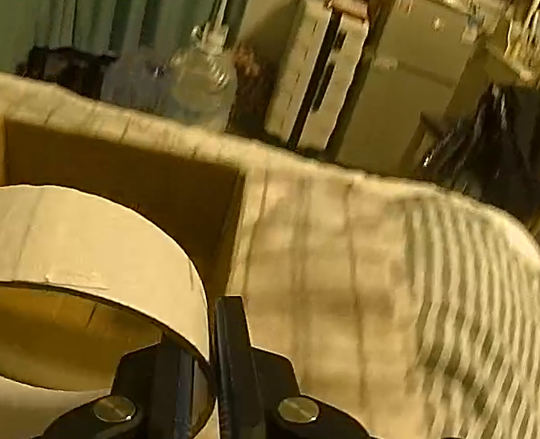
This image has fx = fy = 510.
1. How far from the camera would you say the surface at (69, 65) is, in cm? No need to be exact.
211 cm, roughly.
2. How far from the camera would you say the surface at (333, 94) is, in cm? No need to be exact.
199 cm, roughly.
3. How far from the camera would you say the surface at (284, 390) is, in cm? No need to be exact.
9 cm, roughly.
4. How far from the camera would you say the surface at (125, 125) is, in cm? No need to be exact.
62 cm, roughly.
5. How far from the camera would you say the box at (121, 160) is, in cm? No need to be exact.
42 cm, roughly.
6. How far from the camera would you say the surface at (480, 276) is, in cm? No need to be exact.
47 cm, roughly.
